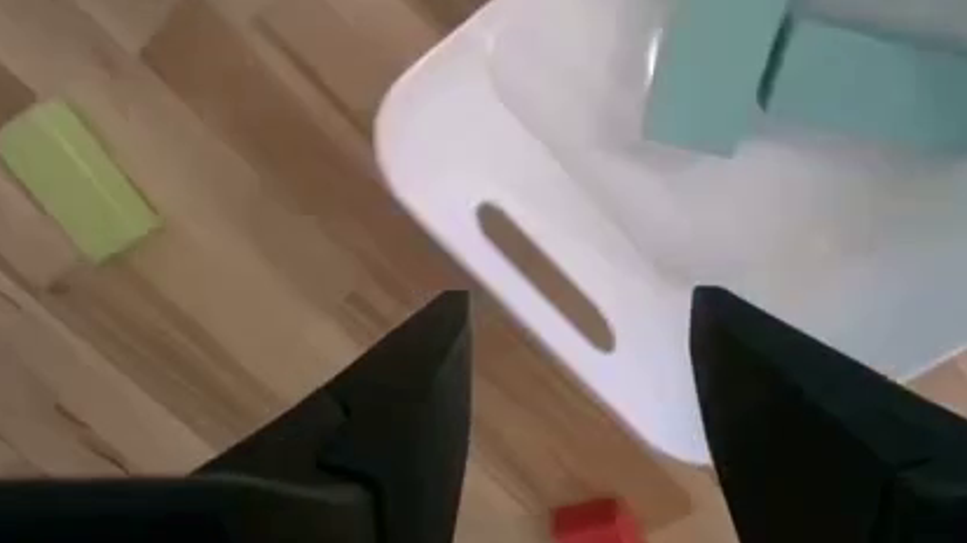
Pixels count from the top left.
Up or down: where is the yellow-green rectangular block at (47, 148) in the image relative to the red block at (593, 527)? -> up
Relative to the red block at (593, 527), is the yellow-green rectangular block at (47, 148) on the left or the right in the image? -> left
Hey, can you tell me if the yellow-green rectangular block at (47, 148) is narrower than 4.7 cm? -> yep
